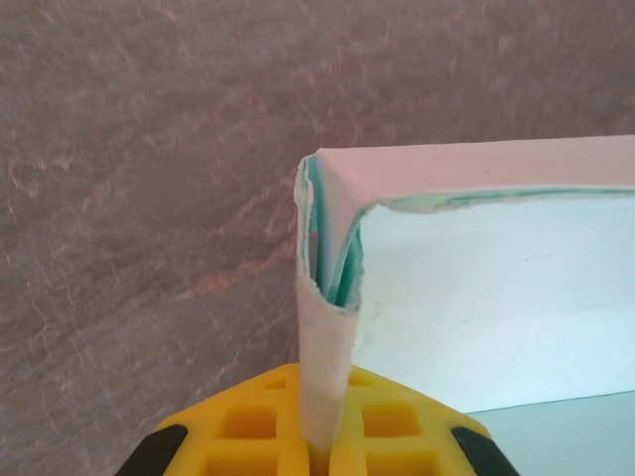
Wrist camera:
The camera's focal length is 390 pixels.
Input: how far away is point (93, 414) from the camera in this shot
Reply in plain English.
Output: The camera is separated from point (93, 414) by 8.0 in.
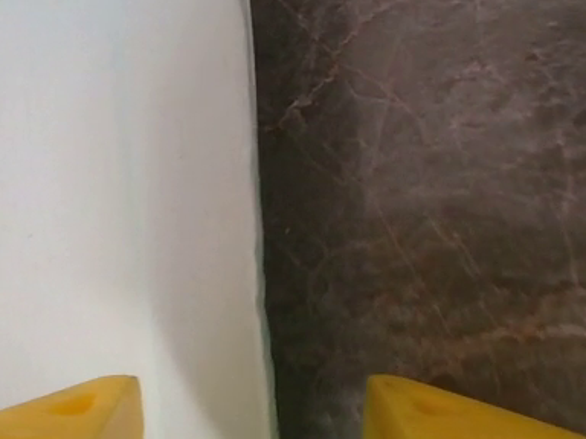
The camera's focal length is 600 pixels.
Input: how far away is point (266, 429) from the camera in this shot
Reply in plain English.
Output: The camera is separated from point (266, 429) by 4.3 in.
